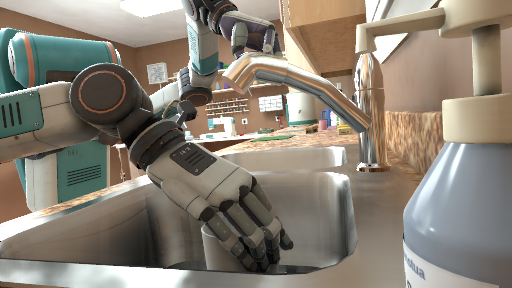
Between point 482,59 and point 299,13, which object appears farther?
point 299,13

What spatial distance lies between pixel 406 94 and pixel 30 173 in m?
0.923

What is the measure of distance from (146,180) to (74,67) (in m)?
0.367

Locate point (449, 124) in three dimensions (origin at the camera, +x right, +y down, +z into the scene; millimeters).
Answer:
(71, -7, 106)

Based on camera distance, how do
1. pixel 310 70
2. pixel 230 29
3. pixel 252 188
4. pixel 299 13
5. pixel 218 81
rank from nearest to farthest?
pixel 252 188 < pixel 230 29 < pixel 299 13 < pixel 310 70 < pixel 218 81

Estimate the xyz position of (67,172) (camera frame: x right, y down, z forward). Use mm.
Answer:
(-508, 77, 779)

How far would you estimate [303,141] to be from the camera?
1212 mm

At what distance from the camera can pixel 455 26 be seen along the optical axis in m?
0.099

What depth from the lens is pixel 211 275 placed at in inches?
8.40

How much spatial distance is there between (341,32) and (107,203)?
1.281m

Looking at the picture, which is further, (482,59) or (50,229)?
(50,229)

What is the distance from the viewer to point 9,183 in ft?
9.816

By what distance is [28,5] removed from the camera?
3063mm

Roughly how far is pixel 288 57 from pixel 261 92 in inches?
63.26

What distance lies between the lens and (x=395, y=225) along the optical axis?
0.269 metres

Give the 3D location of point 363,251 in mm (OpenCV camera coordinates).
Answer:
(84, 84, 226)

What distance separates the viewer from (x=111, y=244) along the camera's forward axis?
1.599 ft

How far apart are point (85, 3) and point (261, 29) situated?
350.0cm

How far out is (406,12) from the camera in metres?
0.478

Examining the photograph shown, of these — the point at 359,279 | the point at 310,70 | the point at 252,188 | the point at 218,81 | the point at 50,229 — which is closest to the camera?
the point at 359,279

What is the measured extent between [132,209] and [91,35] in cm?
450.1

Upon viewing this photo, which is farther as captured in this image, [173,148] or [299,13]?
[299,13]

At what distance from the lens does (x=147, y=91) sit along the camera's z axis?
16.581ft
